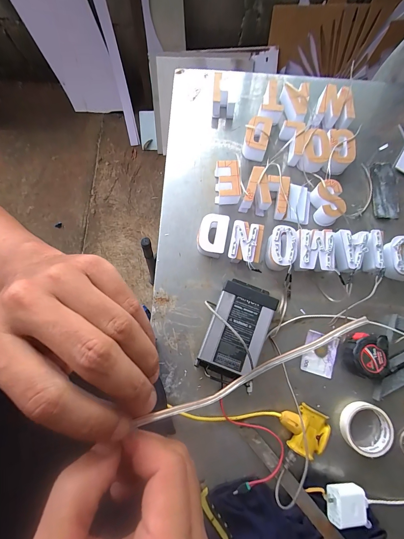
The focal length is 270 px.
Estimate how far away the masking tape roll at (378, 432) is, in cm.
52.0
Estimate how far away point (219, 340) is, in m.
0.513
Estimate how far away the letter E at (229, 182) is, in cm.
60.0
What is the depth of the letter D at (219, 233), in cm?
57.5
